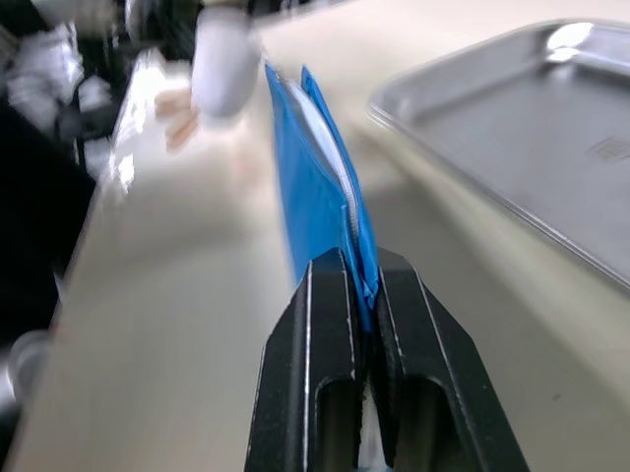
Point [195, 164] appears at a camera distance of 31.6 cm.
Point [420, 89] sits 30.4 cm from the camera.
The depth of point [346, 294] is 7.0 cm.
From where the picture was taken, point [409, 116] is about 30.5 cm away.
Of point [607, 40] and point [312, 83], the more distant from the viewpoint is point [607, 40].
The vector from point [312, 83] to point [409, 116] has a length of 17.3 cm.
